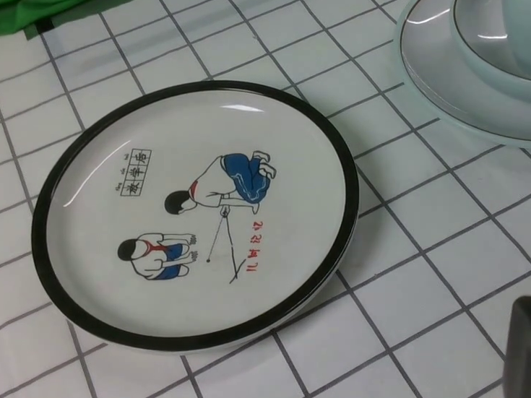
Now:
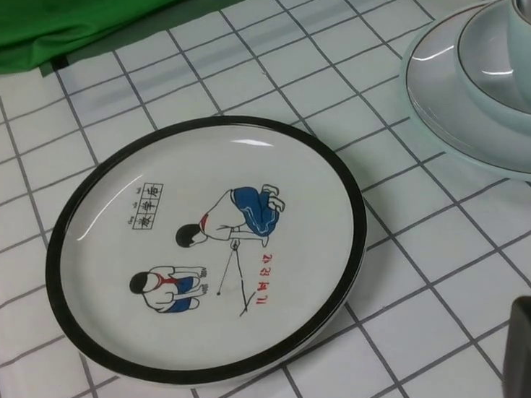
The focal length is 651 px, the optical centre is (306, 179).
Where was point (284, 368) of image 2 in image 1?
[274, 334]
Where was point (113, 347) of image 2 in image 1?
[101, 314]
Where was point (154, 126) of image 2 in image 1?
[142, 91]
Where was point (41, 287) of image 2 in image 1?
[27, 254]
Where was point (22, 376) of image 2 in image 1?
[9, 343]
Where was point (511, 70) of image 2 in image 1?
[506, 34]
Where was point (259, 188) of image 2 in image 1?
[250, 155]
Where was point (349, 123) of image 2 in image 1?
[342, 88]
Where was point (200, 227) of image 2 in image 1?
[189, 194]
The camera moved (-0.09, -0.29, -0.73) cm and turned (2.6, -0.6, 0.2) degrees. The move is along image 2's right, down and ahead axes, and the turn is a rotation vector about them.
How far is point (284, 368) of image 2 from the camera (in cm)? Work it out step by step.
Match in image 1: (274, 334)
Lens distortion: small
Without the rotation = (274, 334) rotated by (-2.6, 0.6, -0.2) degrees = (281, 366)
Disparity in x = 281 - 284 = -3 px, too small to triangulate
Depth by eye ≈ 34.8 cm
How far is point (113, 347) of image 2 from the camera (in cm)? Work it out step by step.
Match in image 1: (101, 314)
Lens distortion: small
Without the rotation = (101, 314) rotated by (-2.6, 0.6, -0.2) degrees = (107, 345)
Disparity in x = 107 - 113 = -6 px, too small to triangulate
Depth by eye ≈ 34.7 cm
